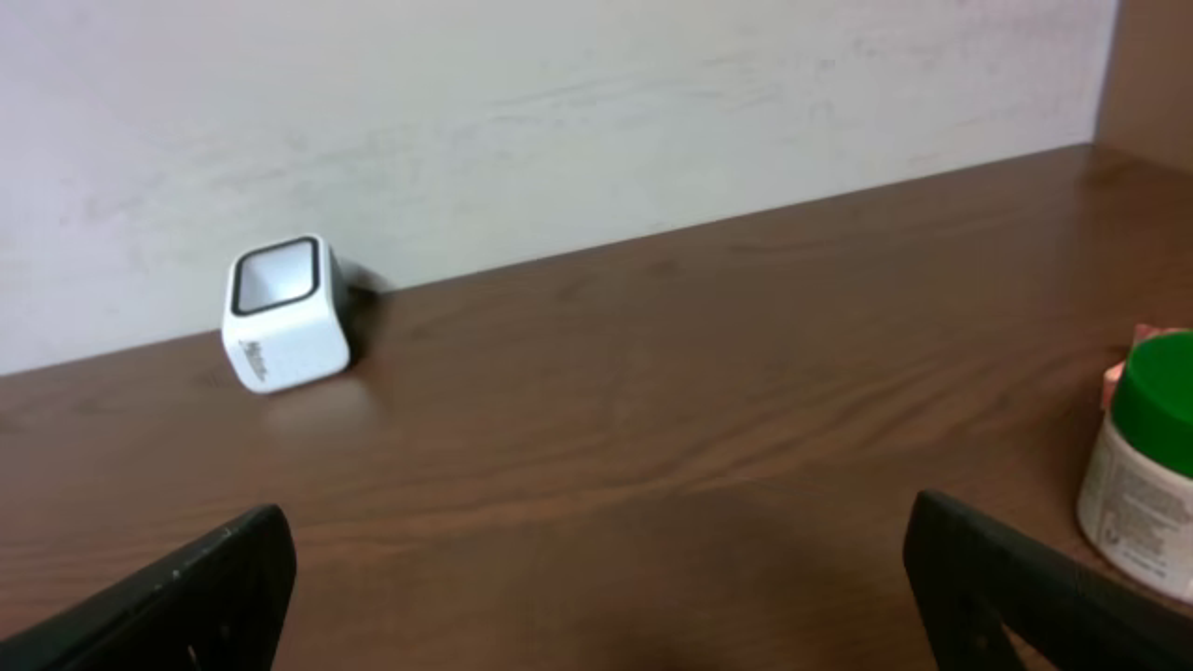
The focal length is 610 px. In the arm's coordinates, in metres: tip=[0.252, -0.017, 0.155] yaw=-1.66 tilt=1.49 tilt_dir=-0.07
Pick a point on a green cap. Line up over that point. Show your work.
Green cap: pixel (1152, 394)
Spot straight below the gripper: below the picture
Error right in the picture ≈ 0.186 m
Error up in the picture ≈ 0.113 m
Picture right, in the arm's axes = (cos(yaw), sin(yaw)) = (cos(-1.66), sin(-1.66)) = (-0.089, -0.996)
Picture up, in the arm's axes = (-sin(yaw), cos(yaw)) = (0.996, -0.089)
Move = error right × picture right + error up × picture up = 0.186 × (-0.089, -0.996) + 0.113 × (0.996, -0.089) = (0.096, -0.195) m
New position = tip + move = (0.252, -0.017) + (0.096, -0.195) = (0.348, -0.212) m
Distance to move = √(0.096² + (-0.195)²) = 0.217 m
Lined up to begin with (within 0.02 m)? 0.217 ≥ 0.02, so no
